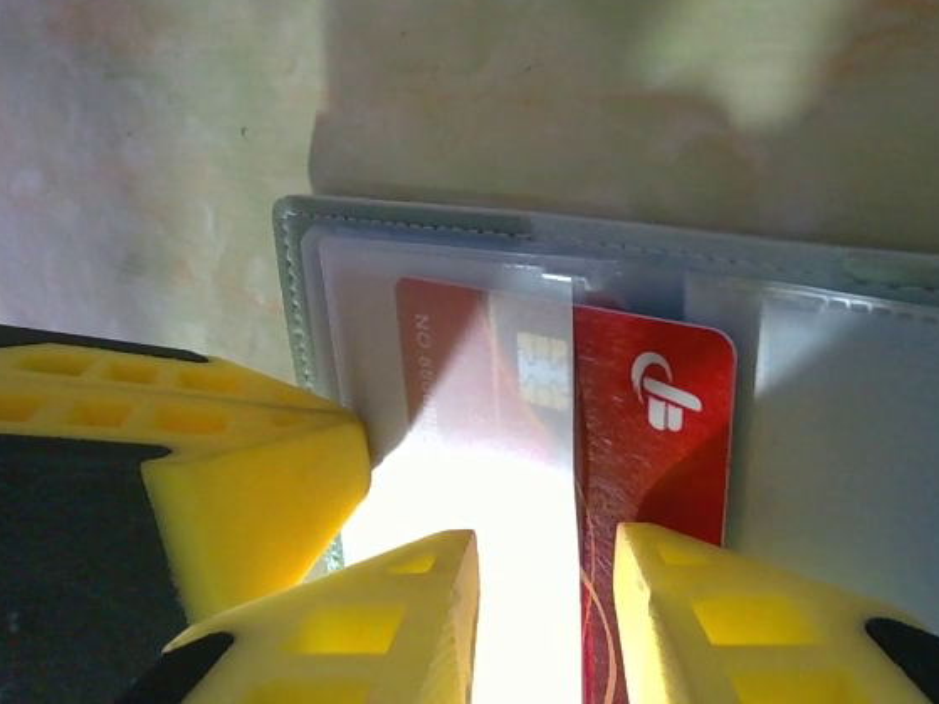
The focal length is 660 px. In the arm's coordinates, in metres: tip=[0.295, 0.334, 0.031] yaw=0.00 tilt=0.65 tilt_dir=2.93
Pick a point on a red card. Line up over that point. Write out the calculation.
Red card: pixel (657, 385)
Where the gripper would land: (578, 529)
Error right in the image ≈ 0.012 m
Error up in the image ≈ 0.027 m
Image right, in the arm's axes = (cos(yaw), sin(yaw)) = (cos(0.00), sin(0.00)) = (1.000, 0.000)
Image up, in the arm's axes = (-sin(yaw), cos(yaw)) = (0.000, 1.000)
Move = error right · image right + error up · image up = 0.012 · (1.000, 0.000) + 0.027 · (0.000, 1.000) = (0.012, 0.027) m
Target = tip + move = (0.295, 0.334) + (0.012, 0.027) = (0.307, 0.361) m
Distance to move = √(0.012² + 0.027²) = 0.030 m
Lined up before the move (within 0.02 m)? 0.030 ≥ 0.02, so no
